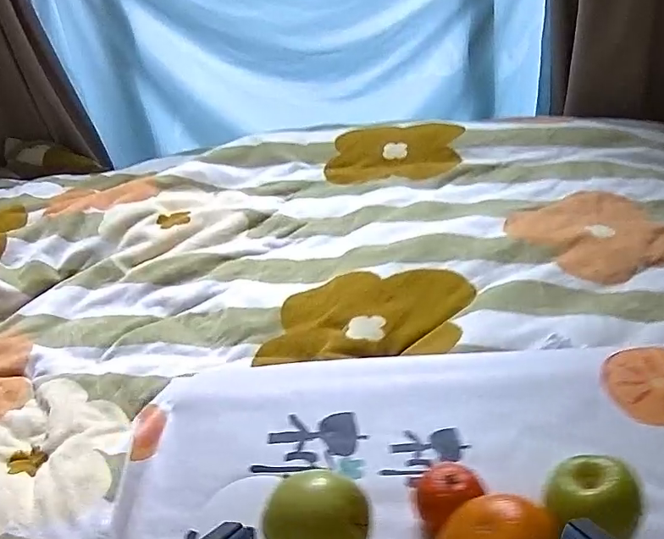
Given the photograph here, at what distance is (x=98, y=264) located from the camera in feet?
3.355

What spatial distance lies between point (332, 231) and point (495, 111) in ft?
2.756

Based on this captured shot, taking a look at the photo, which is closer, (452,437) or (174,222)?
(452,437)

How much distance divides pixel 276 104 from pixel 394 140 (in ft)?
1.585

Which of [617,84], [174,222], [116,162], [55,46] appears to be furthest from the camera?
[116,162]

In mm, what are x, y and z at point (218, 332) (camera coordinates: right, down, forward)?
(-154, 81, 843)

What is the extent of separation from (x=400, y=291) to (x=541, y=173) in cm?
45.1

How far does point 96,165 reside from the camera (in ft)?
5.286

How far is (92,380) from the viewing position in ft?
2.591

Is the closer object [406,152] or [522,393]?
[522,393]

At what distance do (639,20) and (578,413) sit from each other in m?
1.316

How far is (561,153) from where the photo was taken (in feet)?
3.818

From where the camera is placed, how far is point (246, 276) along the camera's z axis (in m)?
0.947

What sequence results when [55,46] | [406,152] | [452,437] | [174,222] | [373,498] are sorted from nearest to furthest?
1. [373,498]
2. [452,437]
3. [174,222]
4. [406,152]
5. [55,46]

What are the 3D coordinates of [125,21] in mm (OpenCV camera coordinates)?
(-547, -669, 1519)

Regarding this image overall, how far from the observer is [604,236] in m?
0.907

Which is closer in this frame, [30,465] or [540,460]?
[540,460]

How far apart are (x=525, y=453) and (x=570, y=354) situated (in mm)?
104

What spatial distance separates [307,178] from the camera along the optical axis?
121.5 cm

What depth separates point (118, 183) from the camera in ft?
4.169

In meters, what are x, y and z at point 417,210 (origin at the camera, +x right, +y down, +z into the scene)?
(0.138, -0.099, 1.036)

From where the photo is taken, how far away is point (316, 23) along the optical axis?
153.8cm

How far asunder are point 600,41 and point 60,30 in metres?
1.365
